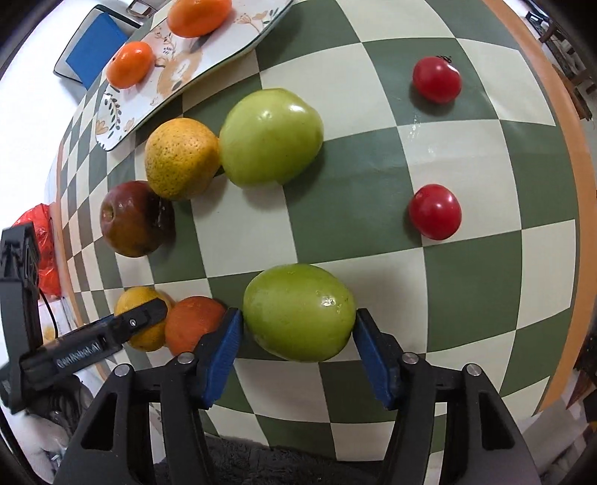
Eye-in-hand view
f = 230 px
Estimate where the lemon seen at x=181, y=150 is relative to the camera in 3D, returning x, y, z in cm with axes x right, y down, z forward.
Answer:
[-6.6, -5.9, 11.1]
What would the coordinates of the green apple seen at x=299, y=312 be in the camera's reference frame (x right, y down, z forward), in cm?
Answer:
[0.1, 2.5, 9.4]
